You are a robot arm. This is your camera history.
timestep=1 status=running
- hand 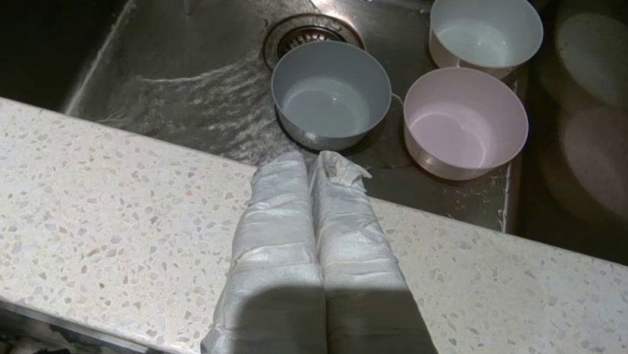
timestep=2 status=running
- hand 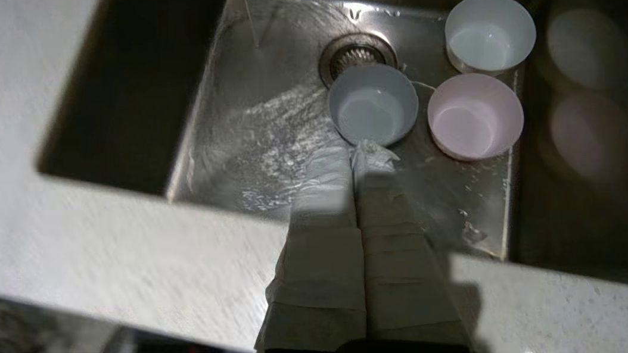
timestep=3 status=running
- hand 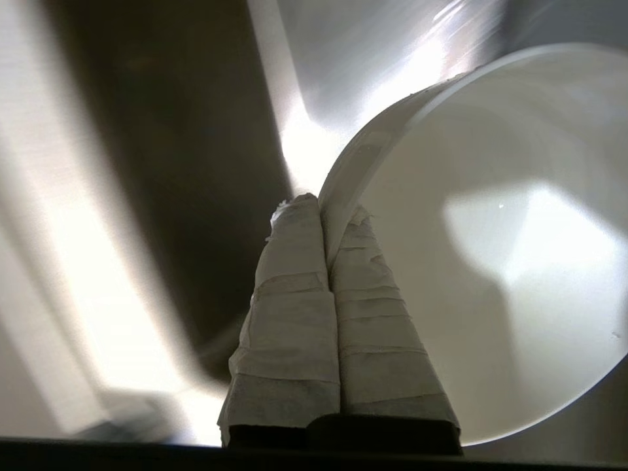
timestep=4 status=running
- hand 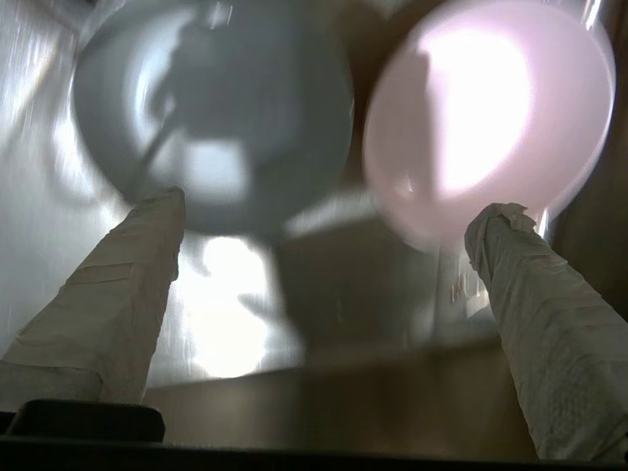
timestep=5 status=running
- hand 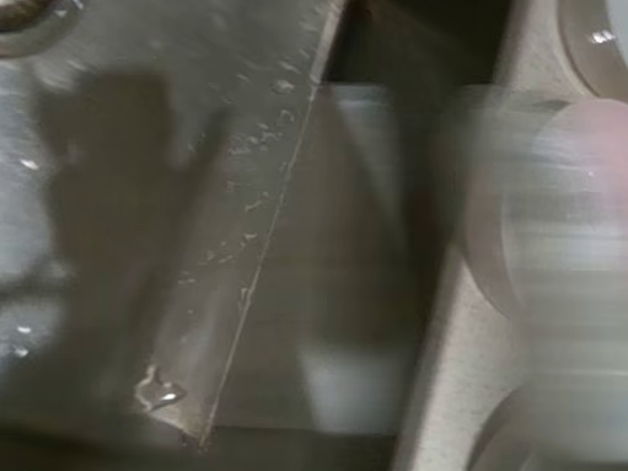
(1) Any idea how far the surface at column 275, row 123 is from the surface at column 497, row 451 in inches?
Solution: 12.1 inches
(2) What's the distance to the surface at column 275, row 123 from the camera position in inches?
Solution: 23.8 inches
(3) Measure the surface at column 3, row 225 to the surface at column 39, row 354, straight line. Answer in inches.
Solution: 3.4 inches
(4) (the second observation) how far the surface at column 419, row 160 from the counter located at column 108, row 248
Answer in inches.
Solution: 16.0 inches
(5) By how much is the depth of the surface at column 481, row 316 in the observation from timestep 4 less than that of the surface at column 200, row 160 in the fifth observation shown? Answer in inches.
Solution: 9.1 inches
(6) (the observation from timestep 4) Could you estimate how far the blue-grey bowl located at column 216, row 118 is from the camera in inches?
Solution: 9.3 inches
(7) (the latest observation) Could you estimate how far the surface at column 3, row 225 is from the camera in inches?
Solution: 20.4 inches
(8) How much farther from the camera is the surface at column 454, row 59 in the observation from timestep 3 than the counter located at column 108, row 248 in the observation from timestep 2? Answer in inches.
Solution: 2.0 inches
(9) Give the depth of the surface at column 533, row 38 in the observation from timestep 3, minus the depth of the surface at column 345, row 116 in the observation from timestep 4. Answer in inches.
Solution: 3.0 inches
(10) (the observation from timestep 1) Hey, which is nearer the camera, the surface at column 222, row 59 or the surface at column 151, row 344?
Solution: The surface at column 151, row 344
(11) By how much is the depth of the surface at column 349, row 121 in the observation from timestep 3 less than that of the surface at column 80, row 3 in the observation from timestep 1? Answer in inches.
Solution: 2.8 inches
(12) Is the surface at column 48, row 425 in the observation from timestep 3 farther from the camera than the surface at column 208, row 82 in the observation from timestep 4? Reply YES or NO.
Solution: YES
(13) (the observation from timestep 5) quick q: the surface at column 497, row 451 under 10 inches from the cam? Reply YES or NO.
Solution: NO
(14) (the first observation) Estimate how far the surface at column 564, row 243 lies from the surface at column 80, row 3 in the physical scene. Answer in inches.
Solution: 20.0 inches
